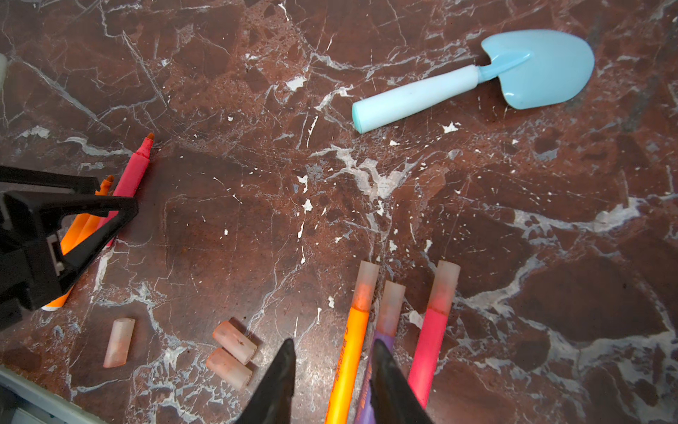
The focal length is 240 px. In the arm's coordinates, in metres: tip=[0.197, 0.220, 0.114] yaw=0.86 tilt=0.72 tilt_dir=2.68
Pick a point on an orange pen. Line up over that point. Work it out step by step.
Orange pen: at (358, 315)
Where the gripper would land: (353, 313)
Offset right in the image ≈ 0.004 m
Offset up in the image ≈ -0.002 m
Image right, in the arm's axes = (cos(yaw), sin(yaw)) = (cos(0.86), sin(0.86)) = (0.652, 0.758)
Image up, in the arm's axes = (-sin(yaw), cos(yaw)) = (-0.758, 0.652)
Move = offset right × image right + offset up × image up = 0.004 × (0.652, 0.758) + (-0.002) × (-0.758, 0.652) = (0.004, 0.002) m
Goal = tip + move = (0.197, 0.220) + (0.004, 0.002) = (0.201, 0.222) m
Length of the move = √(0.004² + 0.002²) = 0.004 m
Lined up before the move (within 0.02 m)? 0.004 < 0.02, so yes
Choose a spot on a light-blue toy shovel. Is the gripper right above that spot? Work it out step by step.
Light-blue toy shovel: at (542, 60)
Where the gripper would land: (353, 313)
Offset right in the image ≈ 0.157 m
Offset up in the image ≈ 0.181 m
Image right, in the arm's axes = (cos(yaw), sin(yaw)) = (cos(0.86), sin(0.86)) = (0.652, 0.758)
Image up, in the arm's axes = (-sin(yaw), cos(yaw)) = (-0.758, 0.652)
Move = offset right × image right + offset up × image up = 0.157 × (0.652, 0.758) + 0.181 × (-0.758, 0.652) = (-0.035, 0.237) m
Goal = tip + move = (0.197, 0.220) + (-0.035, 0.237) = (0.162, 0.457) m
Length of the move = √((-0.035)² + 0.237²) = 0.240 m
Lined up (within 0.02 m)? 0.240 ≥ 0.02, so no
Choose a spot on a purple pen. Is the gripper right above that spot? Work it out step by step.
Purple pen: at (394, 290)
Where the gripper would land: (353, 313)
Offset right in the image ≈ 0.032 m
Offset up in the image ≈ 0.015 m
Image right, in the arm's axes = (cos(yaw), sin(yaw)) = (cos(0.86), sin(0.86)) = (0.652, 0.758)
Image up, in the arm's axes = (-sin(yaw), cos(yaw)) = (-0.758, 0.652)
Move = offset right × image right + offset up × image up = 0.032 × (0.652, 0.758) + 0.015 × (-0.758, 0.652) = (0.009, 0.034) m
Goal = tip + move = (0.197, 0.220) + (0.009, 0.034) = (0.206, 0.254) m
Length of the move = √(0.009² + 0.034²) = 0.035 m
Lined up (within 0.02 m)? 0.035 ≥ 0.02, so no
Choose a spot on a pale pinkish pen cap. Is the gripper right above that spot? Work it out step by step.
Pale pinkish pen cap: at (443, 289)
Where the gripper would land: (353, 313)
Offset right in the image ≈ 0.066 m
Offset up in the image ≈ 0.016 m
Image right, in the arm's axes = (cos(yaw), sin(yaw)) = (cos(0.86), sin(0.86)) = (0.652, 0.758)
Image up, in the arm's axes = (-sin(yaw), cos(yaw)) = (-0.758, 0.652)
Move = offset right × image right + offset up × image up = 0.066 × (0.652, 0.758) + 0.016 × (-0.758, 0.652) = (0.031, 0.060) m
Goal = tip + move = (0.197, 0.220) + (0.031, 0.060) = (0.228, 0.280) m
Length of the move = √(0.031² + 0.060²) = 0.068 m
Lined up (within 0.02 m)? 0.068 ≥ 0.02, so no
